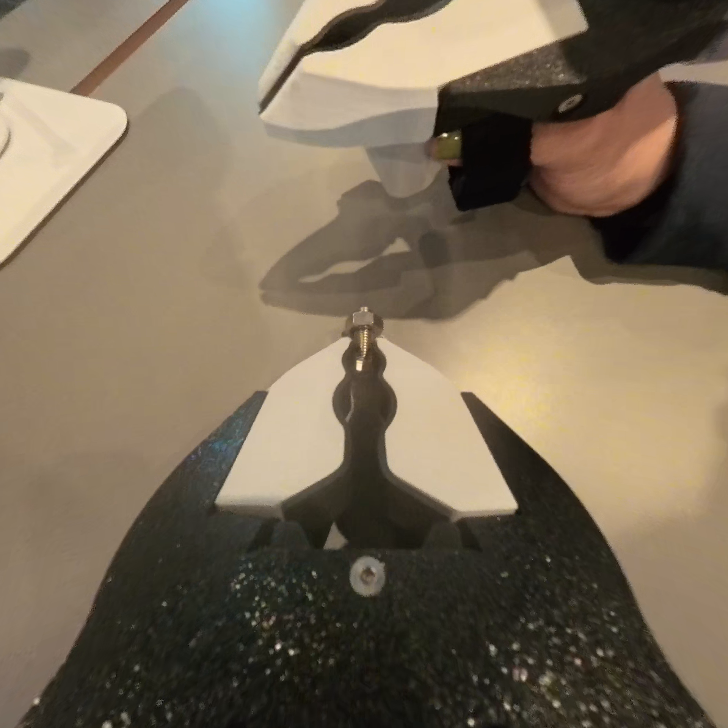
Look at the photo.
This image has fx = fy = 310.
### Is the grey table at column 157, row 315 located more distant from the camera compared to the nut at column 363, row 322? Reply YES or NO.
YES

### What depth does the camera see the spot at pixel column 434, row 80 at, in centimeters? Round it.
It's about 8 centimeters away.

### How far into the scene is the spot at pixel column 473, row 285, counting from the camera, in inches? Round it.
The depth is 7 inches.

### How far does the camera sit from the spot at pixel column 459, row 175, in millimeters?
111 millimeters or so.

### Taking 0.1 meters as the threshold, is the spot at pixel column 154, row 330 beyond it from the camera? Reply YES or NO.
YES

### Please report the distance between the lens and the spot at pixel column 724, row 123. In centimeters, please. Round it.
12 centimeters, roughly.

